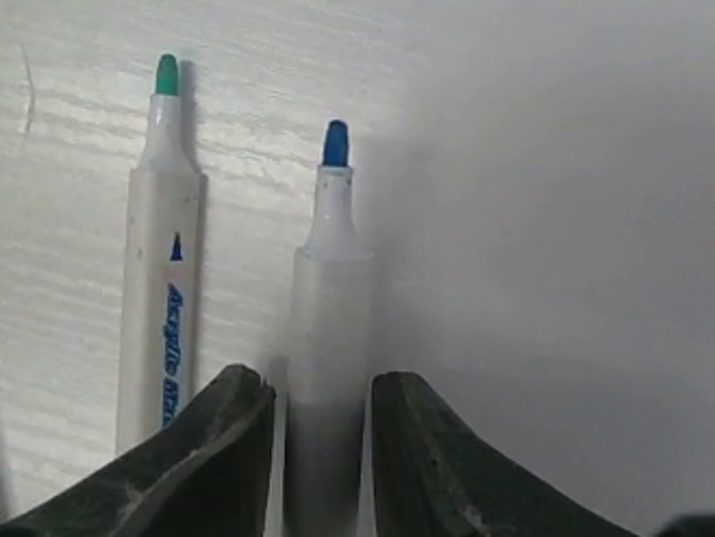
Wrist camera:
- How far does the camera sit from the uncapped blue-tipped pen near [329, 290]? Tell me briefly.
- About 14.0 centimetres from the camera.
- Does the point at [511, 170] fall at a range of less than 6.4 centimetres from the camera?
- no
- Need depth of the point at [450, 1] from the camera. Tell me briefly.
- That's 15.1 centimetres.
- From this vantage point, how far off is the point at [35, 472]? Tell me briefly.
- Roughly 16.3 centimetres.
